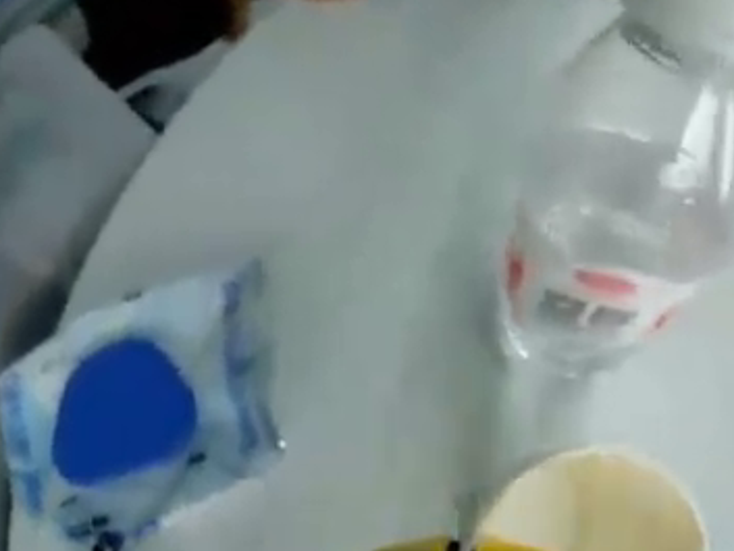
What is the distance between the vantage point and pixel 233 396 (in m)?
0.18

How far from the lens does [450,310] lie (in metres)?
0.20

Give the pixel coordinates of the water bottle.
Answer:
(628,181)

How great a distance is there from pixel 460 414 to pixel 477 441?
0.045 ft

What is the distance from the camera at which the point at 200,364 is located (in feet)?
0.68

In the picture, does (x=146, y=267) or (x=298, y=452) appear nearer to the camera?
(x=298, y=452)

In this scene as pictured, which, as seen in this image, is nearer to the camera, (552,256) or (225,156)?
(552,256)

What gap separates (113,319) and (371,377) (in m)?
0.15

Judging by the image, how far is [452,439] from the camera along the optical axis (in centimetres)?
17.2

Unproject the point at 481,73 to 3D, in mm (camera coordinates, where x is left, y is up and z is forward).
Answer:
(-72, 143, 277)

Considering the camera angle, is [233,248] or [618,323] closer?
[618,323]

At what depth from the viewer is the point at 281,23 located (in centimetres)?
36.6

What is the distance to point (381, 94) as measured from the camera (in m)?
0.28

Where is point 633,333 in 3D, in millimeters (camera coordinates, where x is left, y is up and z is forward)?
(-73, -14, 105)

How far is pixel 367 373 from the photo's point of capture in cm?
19.3

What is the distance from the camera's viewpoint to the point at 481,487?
0.525 ft

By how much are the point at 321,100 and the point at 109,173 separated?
178 millimetres

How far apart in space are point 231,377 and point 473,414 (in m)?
0.11
